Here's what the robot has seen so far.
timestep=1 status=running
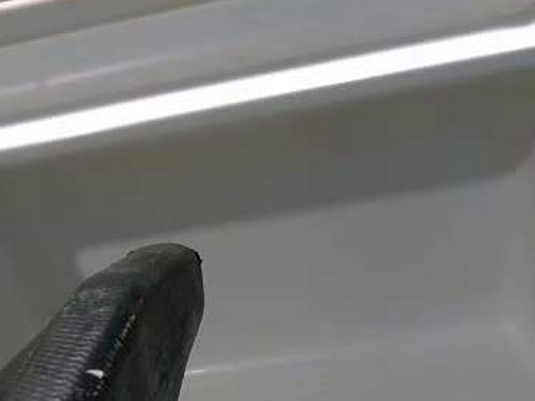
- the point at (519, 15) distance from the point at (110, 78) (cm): 17
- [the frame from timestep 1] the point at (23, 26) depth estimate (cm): 22
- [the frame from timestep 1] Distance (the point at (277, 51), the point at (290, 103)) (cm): 3
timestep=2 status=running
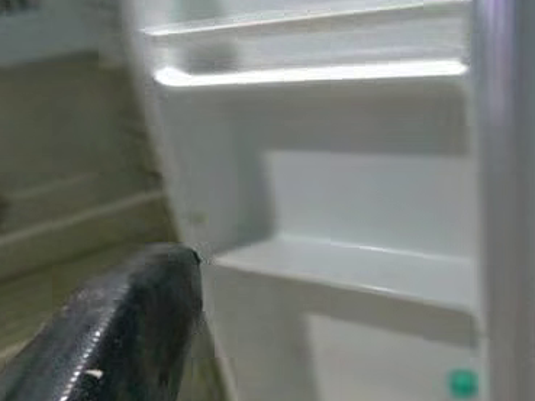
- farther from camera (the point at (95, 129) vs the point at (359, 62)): point at (95, 129)
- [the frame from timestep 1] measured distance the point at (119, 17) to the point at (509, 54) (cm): 14
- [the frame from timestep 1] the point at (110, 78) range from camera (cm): 26
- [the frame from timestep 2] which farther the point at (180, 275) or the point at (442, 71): point at (442, 71)
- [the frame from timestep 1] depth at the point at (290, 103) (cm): 22
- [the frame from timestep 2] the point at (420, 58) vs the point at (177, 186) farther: point at (177, 186)
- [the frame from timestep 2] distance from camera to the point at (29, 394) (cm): 6
